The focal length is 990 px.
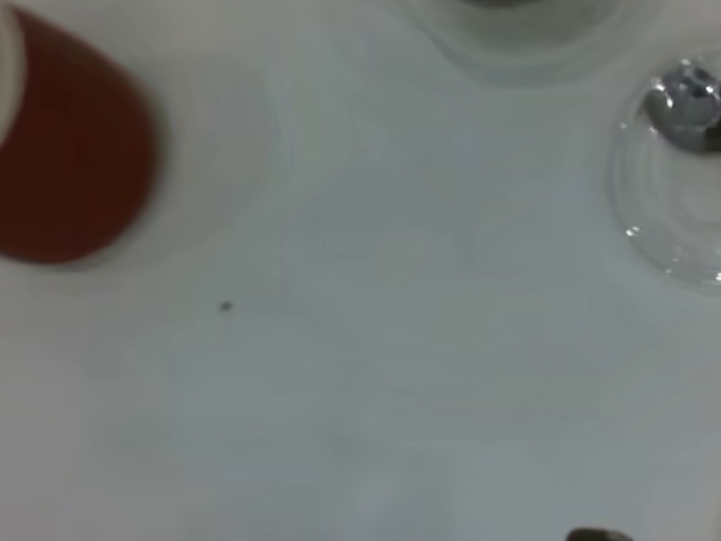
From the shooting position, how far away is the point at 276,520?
0.37 meters

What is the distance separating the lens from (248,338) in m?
0.39

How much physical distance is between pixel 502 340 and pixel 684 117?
0.330 feet

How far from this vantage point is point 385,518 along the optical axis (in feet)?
1.17

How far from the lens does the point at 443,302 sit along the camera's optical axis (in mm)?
368

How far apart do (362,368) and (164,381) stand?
0.09m

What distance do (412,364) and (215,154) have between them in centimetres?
12.5

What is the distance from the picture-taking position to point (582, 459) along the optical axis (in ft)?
1.11

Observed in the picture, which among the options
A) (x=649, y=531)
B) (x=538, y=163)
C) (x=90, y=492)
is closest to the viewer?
(x=649, y=531)

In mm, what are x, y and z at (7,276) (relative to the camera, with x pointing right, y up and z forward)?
(-153, -3, 441)

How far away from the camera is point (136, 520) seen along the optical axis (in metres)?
0.39

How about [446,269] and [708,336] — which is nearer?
[708,336]

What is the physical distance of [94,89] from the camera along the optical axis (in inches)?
15.60

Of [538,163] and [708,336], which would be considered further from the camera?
[538,163]

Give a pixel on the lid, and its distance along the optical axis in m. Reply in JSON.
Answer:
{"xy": [720, 240], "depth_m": 0.339}

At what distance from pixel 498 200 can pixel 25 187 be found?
0.17 metres

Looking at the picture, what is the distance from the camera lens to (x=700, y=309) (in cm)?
33.6

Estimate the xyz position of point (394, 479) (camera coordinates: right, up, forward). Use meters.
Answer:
(0.012, -0.076, 0.359)
